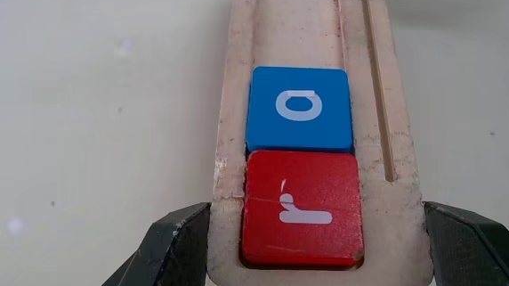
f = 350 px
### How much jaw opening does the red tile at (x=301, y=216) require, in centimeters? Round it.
roughly 3 centimeters

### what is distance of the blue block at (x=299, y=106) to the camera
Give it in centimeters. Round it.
roughly 11 centimeters

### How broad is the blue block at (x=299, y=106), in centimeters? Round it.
roughly 3 centimeters

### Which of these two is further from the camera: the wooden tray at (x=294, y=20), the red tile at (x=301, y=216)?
the wooden tray

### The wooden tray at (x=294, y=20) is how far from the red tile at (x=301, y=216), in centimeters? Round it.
roughly 8 centimeters

